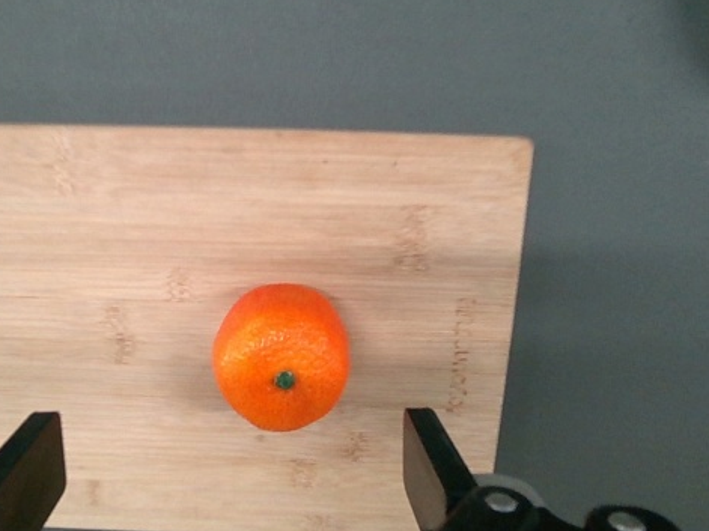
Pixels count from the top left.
Give me the depth of the orange seen at (279, 355). 263 mm.
Give me the depth of the wooden cutting board seen at (82, 257). 312 mm.
What would you say the width of the orange seen at (279, 355) is? 64 mm.
